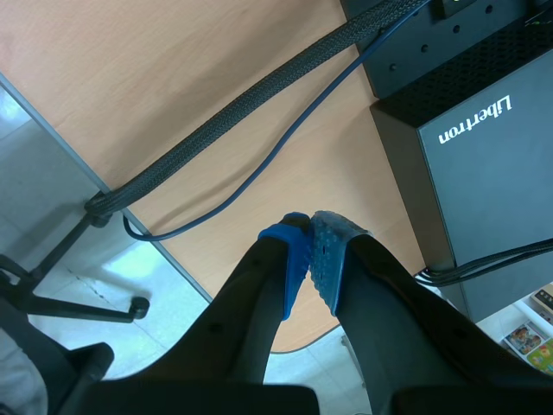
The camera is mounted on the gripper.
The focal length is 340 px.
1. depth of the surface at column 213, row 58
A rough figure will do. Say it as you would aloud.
two hundred sixty-one millimetres
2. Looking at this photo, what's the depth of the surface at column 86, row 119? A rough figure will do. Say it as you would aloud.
two hundred sixty-two millimetres
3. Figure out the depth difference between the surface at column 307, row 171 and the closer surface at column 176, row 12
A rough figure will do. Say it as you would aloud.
eighty-two millimetres
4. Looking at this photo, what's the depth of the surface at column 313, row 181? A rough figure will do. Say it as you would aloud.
three hundred thirty millimetres
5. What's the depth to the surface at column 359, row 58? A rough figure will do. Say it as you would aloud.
two hundred seventy-eight millimetres
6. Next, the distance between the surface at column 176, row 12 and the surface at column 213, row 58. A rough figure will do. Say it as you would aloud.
thirty-nine millimetres
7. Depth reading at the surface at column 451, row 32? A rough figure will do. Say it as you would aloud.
two hundred eighty-five millimetres
